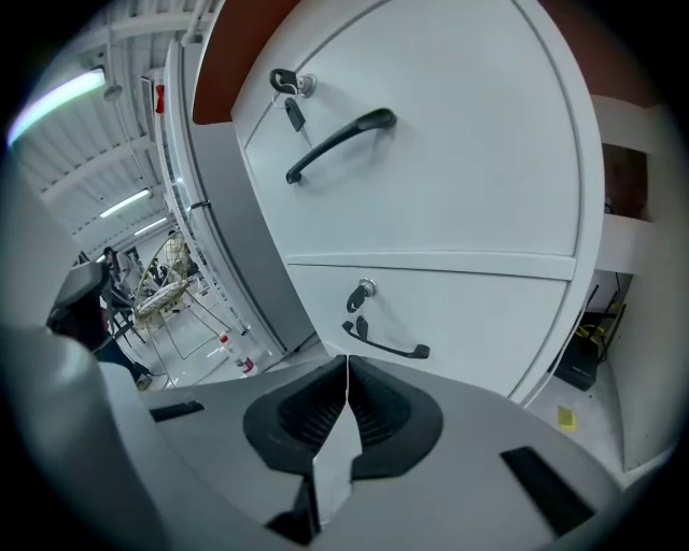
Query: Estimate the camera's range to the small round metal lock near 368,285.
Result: 14.9 cm.
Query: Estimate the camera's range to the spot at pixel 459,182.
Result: 7.0 cm.
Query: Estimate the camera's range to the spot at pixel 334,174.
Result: 11.6 cm.
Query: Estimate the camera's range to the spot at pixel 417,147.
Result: 7.3 cm.
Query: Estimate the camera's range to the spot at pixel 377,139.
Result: 8.3 cm.
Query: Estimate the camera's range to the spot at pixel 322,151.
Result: 9.8 cm.
